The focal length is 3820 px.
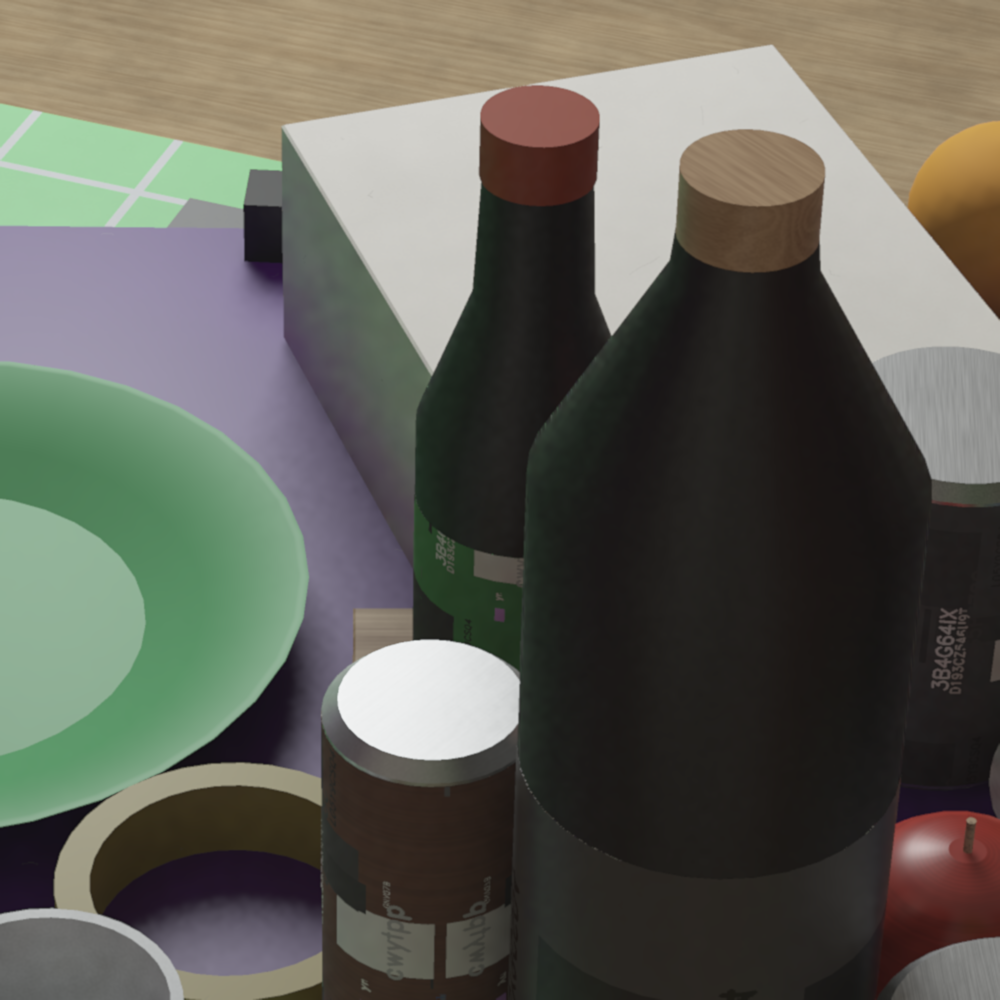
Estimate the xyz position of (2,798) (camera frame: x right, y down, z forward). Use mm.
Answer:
(-139, 83, 1066)

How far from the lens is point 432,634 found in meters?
1.03

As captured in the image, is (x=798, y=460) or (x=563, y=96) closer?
(x=798, y=460)

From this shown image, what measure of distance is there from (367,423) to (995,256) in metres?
0.22

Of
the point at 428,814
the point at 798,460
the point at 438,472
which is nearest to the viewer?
the point at 798,460

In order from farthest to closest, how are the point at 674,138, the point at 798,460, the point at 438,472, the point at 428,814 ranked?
the point at 674,138
the point at 438,472
the point at 428,814
the point at 798,460

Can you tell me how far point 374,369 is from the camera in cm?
117.7

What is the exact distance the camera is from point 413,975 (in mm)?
938

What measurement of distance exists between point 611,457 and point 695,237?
2.04 inches

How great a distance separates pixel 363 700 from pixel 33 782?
0.19 meters

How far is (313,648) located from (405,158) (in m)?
0.17

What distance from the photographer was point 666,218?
3.902 ft

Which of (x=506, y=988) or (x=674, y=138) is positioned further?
(x=674, y=138)

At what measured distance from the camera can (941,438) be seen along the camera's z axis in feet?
3.45

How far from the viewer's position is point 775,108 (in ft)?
4.08

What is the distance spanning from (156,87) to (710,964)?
5.881 feet

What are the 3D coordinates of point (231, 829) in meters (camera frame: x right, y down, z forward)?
(-0.075, 0.092, 1.070)

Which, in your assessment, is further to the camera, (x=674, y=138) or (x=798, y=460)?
(x=674, y=138)

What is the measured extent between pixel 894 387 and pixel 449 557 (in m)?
0.15

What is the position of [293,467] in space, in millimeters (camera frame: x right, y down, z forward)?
(-66, -10, 1221)

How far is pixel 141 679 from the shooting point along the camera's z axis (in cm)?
112.4

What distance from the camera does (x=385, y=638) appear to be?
1105mm

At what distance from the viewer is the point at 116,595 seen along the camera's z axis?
3.803 ft
